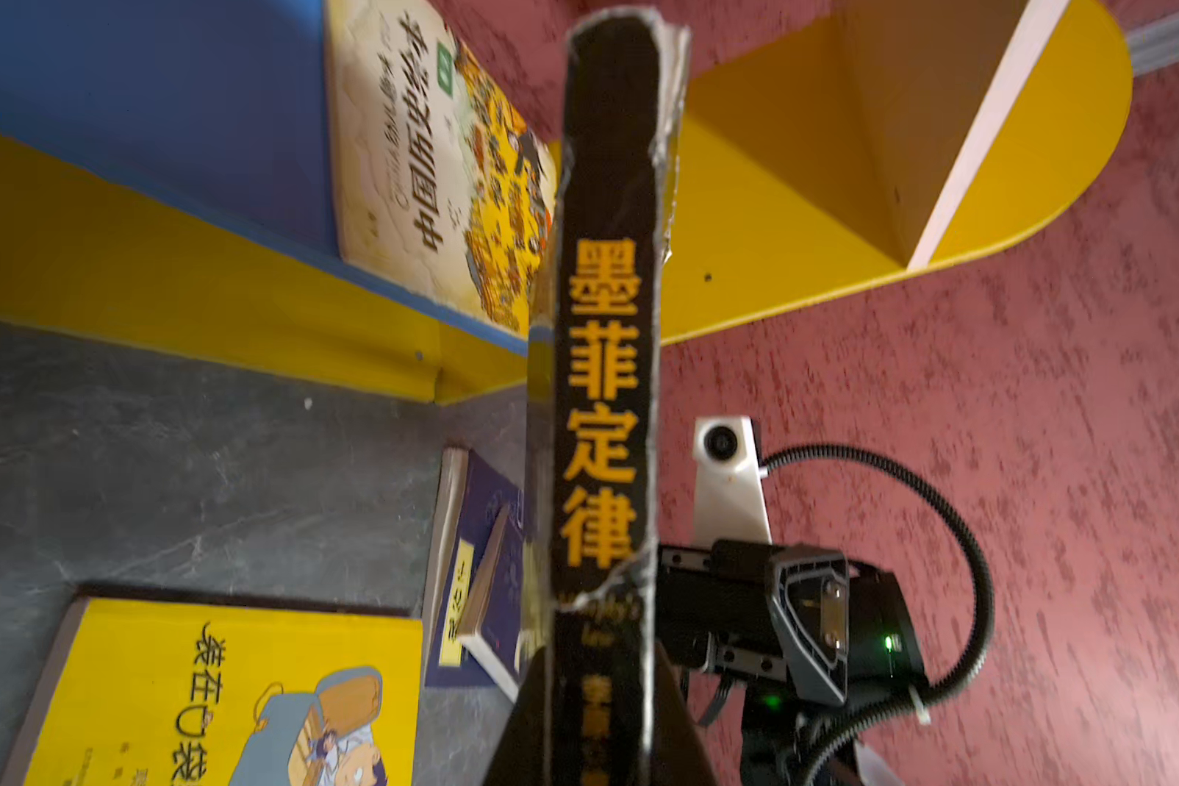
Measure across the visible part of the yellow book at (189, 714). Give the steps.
True size ≈ 20.6 cm
Edges: (28, 714), (417, 714)
Size in pixels = 417 - 28 = 389 px
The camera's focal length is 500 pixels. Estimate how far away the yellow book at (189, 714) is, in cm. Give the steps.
Distance from the camera = focal length × true size / size in pixels = 500 × 20.6 / 389 = 26.5 cm
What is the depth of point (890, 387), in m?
0.674
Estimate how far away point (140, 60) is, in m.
0.158
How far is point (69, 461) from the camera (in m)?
0.229
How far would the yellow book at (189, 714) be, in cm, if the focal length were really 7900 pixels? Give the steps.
Distance from the camera = focal length × true size / size in pixels = 7900 × 20.6 / 389 = 418.4 cm
